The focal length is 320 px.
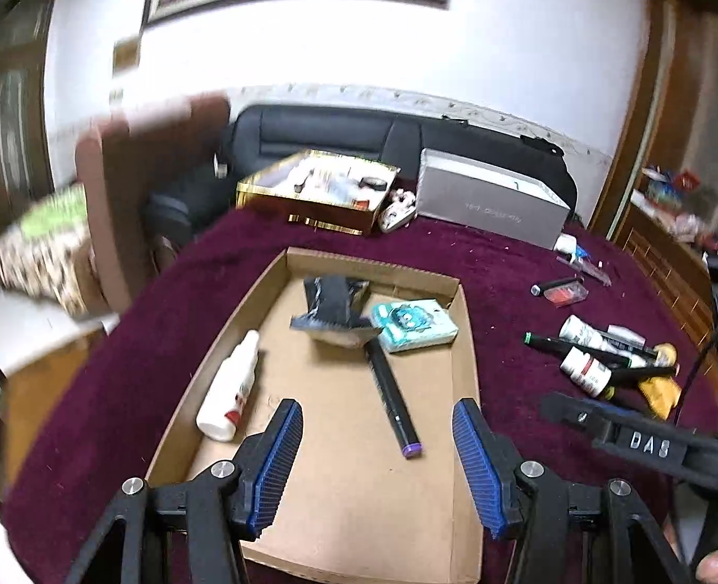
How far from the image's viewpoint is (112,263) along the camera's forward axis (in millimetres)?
1078

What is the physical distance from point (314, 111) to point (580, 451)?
1.66m

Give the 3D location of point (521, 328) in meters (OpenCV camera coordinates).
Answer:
(0.193, 0.040, 0.347)

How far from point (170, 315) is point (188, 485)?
10.89 inches

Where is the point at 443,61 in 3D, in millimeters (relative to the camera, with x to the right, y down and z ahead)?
(415, -1219, 1328)

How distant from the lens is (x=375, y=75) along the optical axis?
1427 mm

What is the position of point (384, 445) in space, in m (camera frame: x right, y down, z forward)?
(0.018, 0.111, 0.214)

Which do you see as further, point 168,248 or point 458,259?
point 168,248

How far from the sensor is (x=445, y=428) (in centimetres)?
23.1

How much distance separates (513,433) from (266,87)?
6.300ft

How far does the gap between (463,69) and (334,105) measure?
0.71 m

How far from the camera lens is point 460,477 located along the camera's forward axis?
0.616ft

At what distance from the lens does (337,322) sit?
9.99 inches

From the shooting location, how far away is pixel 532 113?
138.5cm

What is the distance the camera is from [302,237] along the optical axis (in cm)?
45.2

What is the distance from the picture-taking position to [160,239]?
3.859 feet

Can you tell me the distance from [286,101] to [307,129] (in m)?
0.35

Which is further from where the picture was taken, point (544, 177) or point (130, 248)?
point (544, 177)

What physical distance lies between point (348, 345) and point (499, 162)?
1487 mm

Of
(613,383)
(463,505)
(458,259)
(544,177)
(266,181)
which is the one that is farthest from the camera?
(544,177)

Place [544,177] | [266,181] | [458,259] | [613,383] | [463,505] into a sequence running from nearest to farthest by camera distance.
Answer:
[463,505] < [613,383] < [458,259] < [266,181] < [544,177]

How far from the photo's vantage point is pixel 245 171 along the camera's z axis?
1.45 metres
